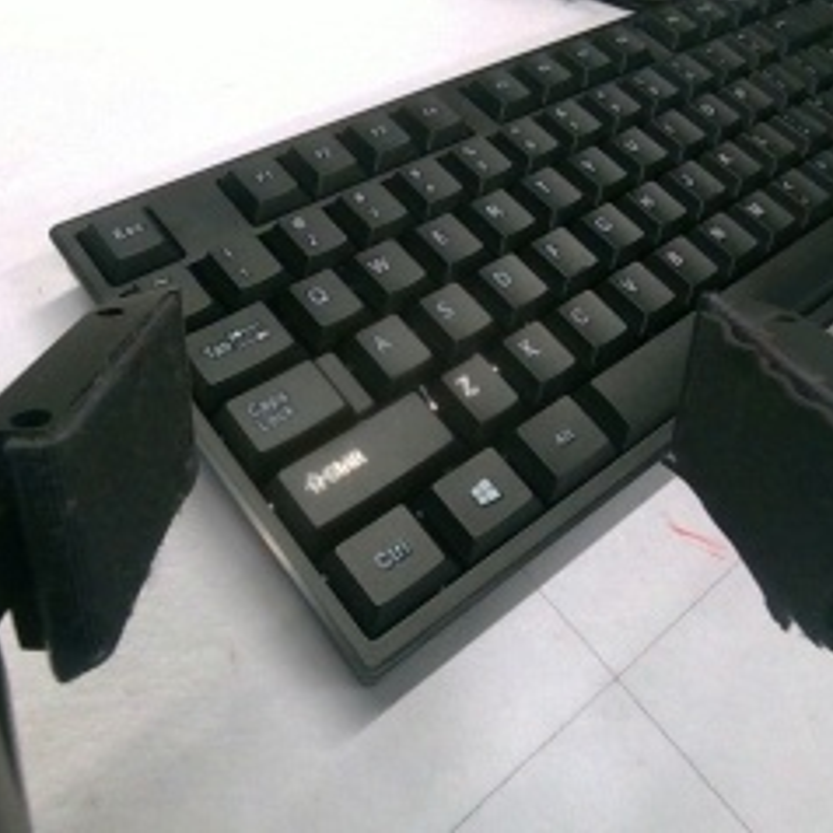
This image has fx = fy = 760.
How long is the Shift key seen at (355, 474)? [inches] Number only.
1.5
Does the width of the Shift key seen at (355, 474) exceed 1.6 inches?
No
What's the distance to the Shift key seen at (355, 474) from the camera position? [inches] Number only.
6.0
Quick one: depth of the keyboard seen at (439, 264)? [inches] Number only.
7.3
